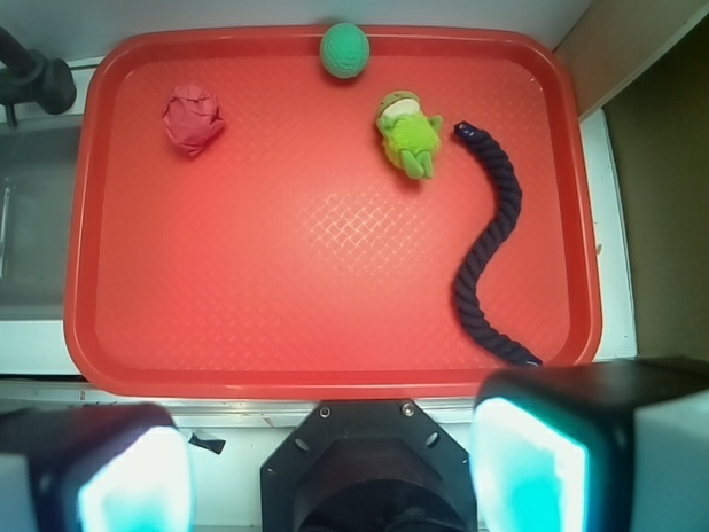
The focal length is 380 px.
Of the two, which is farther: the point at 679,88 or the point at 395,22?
the point at 395,22

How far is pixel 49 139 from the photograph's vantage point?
0.297m

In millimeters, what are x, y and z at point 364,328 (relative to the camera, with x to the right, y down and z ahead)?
(8, 48, 294)

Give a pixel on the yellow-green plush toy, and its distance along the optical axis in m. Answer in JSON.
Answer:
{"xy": [410, 135], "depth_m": 0.287}

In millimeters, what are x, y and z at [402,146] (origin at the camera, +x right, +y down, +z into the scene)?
(36, -90, 288)

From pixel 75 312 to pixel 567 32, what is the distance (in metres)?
0.465

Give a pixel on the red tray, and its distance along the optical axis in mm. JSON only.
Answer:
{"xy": [274, 377], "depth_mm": 279}

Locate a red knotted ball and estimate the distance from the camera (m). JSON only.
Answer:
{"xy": [191, 118], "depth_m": 0.273}

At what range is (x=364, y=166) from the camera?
0.311 metres

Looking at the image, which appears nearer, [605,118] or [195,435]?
[195,435]

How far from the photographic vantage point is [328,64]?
12.02 inches

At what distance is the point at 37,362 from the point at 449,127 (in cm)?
39.0

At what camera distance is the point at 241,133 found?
0.307m

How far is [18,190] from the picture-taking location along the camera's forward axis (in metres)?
0.290

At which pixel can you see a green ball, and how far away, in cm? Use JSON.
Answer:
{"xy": [344, 48], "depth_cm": 29.6}

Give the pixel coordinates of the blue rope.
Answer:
(488, 239)

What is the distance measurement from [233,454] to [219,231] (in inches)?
6.85

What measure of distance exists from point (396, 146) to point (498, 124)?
0.102 meters

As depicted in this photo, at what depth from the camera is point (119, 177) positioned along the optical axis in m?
0.296

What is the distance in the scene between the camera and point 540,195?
1.045ft

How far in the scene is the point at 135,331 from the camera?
0.923 feet
